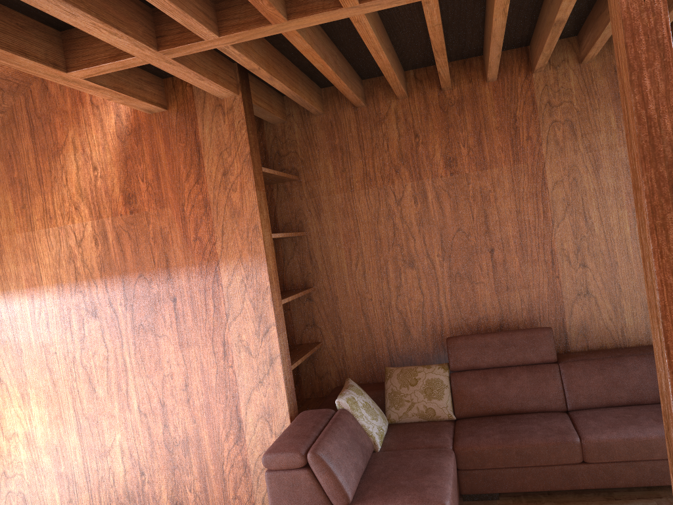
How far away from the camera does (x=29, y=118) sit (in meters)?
3.40

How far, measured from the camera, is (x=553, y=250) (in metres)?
3.63

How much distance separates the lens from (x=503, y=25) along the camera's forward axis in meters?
2.61

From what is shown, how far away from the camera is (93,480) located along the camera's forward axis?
3445 millimetres

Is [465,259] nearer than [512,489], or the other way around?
[512,489]

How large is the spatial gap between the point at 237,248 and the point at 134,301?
2.30 feet

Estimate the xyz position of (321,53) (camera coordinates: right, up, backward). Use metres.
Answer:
(-0.11, 0.94, -2.71)

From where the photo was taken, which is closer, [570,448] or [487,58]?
[570,448]

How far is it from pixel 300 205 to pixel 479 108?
4.35 feet

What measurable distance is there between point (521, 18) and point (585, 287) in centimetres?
163

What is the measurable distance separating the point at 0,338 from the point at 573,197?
3.59 metres

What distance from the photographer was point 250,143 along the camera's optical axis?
313cm

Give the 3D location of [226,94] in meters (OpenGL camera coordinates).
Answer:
(-0.63, 0.85, -3.07)

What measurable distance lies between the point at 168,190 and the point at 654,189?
304 centimetres

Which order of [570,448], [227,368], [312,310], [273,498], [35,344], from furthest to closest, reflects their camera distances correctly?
1. [312,310]
2. [35,344]
3. [227,368]
4. [570,448]
5. [273,498]

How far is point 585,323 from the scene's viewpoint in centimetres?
361

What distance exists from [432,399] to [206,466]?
4.43 feet

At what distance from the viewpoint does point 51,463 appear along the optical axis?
11.5 feet

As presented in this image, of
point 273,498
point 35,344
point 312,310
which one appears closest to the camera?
point 273,498

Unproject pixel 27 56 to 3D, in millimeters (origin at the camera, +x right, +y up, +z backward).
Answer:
(-1204, 753, -2205)

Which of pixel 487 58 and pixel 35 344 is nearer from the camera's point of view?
pixel 487 58

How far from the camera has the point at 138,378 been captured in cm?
334

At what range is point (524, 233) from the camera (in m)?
3.66
